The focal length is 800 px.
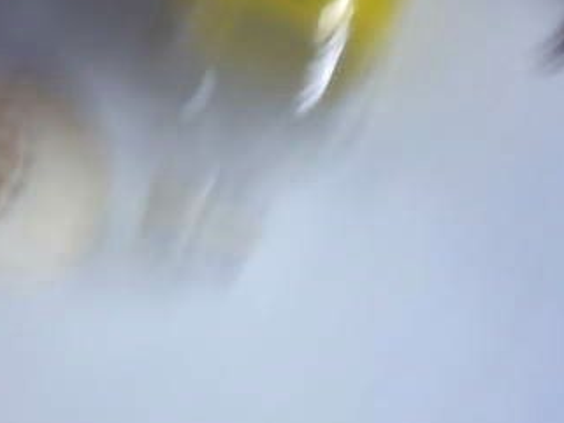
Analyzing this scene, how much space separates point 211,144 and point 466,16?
8.6 centimetres

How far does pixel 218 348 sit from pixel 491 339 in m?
0.078

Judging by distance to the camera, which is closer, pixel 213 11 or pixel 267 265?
pixel 213 11

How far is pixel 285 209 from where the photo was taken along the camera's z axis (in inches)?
9.30

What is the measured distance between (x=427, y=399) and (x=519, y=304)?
0.123ft

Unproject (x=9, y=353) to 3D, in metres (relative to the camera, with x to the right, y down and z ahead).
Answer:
(-0.081, 0.042, 0.235)

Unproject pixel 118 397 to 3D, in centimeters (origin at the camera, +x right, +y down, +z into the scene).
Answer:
(-4.8, 5.4, 23.1)

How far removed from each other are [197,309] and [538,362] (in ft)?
0.323

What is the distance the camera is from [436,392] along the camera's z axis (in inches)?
8.89

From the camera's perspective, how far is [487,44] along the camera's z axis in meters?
0.240

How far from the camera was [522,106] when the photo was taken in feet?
0.775

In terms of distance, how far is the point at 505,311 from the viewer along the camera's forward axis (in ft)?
0.747

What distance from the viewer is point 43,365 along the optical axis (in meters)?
0.234

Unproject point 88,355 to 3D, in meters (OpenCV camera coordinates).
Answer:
(-0.057, 0.042, 0.234)

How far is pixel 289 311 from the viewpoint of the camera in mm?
232

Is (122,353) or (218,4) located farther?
(122,353)

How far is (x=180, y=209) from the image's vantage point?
19.7 cm

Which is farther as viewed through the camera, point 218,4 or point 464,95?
point 464,95

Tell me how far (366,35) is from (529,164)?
73mm

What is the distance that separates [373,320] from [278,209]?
0.140ft

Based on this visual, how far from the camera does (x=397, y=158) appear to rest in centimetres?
23.6
